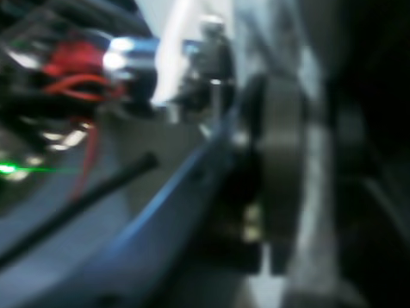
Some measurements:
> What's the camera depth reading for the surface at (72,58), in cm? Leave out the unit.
32
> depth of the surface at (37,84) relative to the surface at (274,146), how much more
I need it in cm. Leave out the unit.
24
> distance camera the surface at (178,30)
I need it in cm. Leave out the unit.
28
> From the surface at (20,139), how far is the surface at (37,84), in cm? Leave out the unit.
4
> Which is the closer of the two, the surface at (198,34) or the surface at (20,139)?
surface at (198,34)
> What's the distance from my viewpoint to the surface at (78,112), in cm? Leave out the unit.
33
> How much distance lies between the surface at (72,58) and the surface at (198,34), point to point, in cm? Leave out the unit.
9
